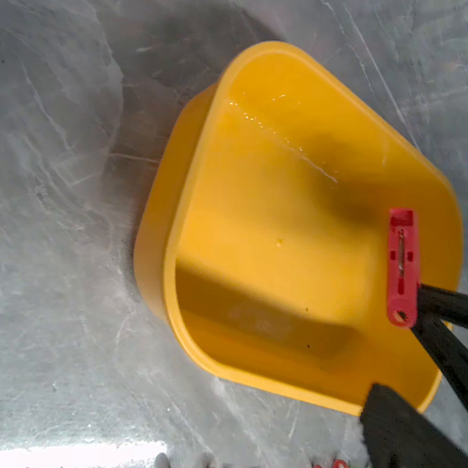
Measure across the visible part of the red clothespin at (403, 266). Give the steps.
Actual size ~ 5.7 cm
Endpoints: (403, 208), (403, 326)
Apparent size = 326 - 208 = 118 px
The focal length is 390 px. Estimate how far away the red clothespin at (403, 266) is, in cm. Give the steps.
Depth = focal length * actual size / apparent size = 390 * 5.7 / 118 = 18.8 cm
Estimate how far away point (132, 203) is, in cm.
22.9
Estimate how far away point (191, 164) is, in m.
0.177
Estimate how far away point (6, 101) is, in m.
0.197
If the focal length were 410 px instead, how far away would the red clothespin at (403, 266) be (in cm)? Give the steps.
Depth = focal length * actual size / apparent size = 410 * 5.7 / 118 = 19.8 cm
